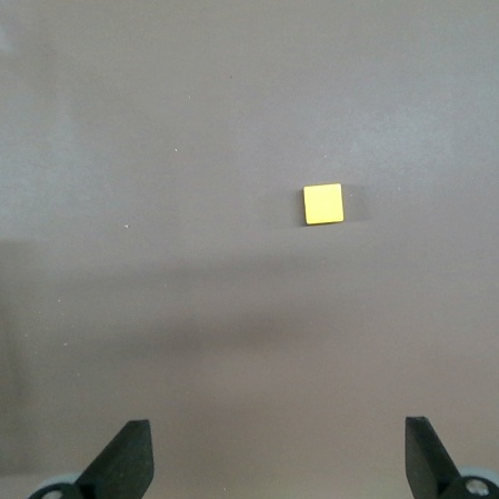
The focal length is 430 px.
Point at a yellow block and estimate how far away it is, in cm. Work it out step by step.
Position in the image: (322, 199)
Endpoints: (322, 184), (325, 222)
Size in the image = √((325 - 322)² + (222 - 184)²) = 38 px
True size ≈ 5.1 cm
Distance from the camera = focal length × true size / size in the image = 430 × 5.1 / 38 = 57.7 cm
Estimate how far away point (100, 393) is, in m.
0.693
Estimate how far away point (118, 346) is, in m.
0.677
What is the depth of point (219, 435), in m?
0.696
